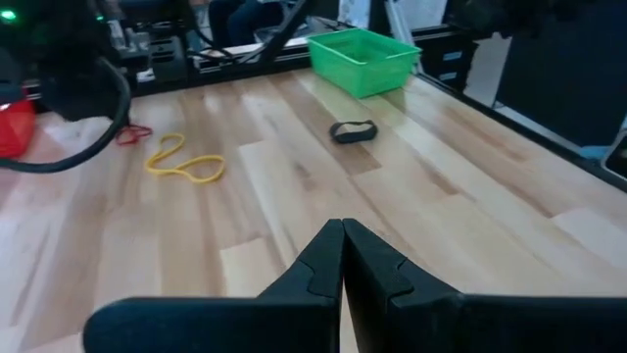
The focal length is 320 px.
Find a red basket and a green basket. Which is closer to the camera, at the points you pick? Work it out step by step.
Red basket: pixel (16, 112), depth ≈ 36.0 cm
Green basket: pixel (343, 59), depth ≈ 43.9 cm
Depths: 36.0 < 43.9
Answer: red basket
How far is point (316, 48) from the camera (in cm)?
49.0
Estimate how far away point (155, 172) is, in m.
0.329
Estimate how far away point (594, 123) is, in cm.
167.2
